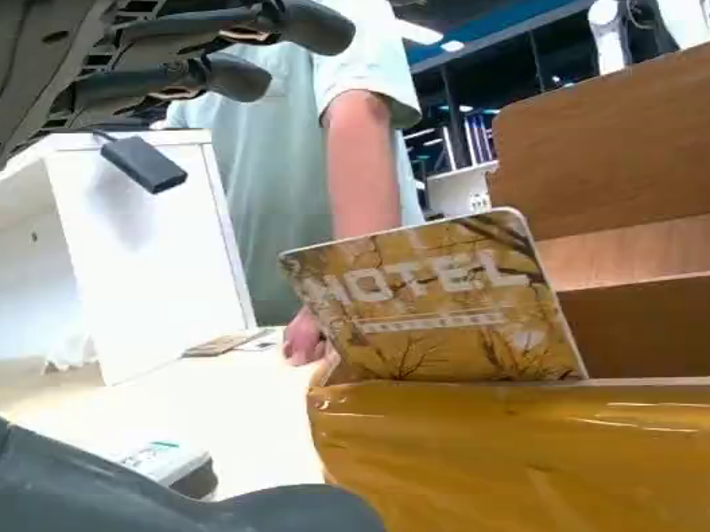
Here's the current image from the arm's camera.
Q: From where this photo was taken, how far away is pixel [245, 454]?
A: 11.8 inches
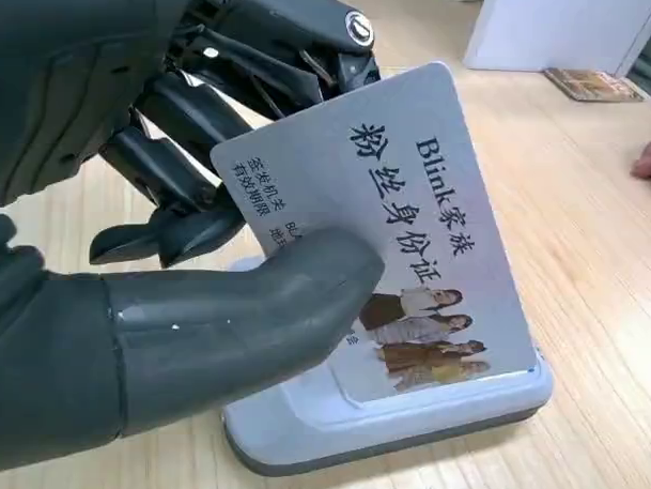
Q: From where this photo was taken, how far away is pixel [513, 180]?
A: 12.4 inches
